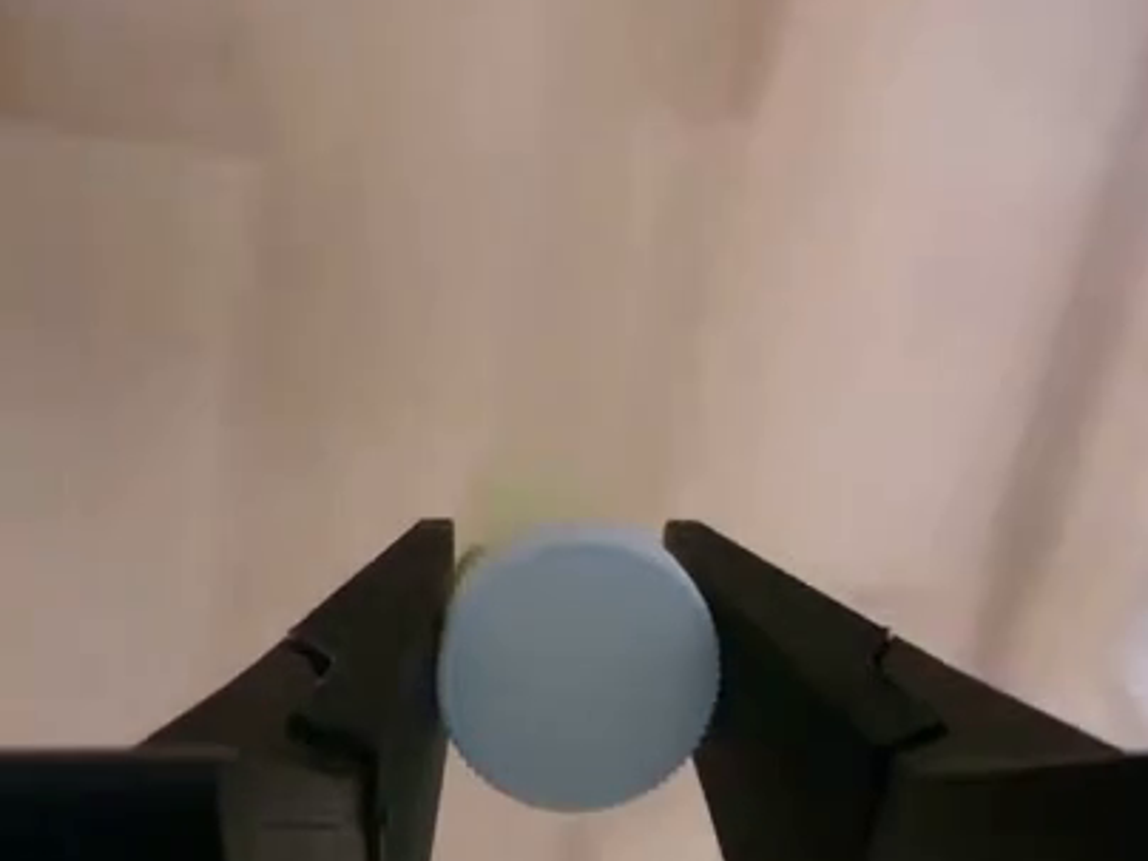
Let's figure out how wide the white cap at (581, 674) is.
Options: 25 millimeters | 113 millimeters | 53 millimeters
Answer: 25 millimeters
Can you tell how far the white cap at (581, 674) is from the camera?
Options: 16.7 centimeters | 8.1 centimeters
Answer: 8.1 centimeters
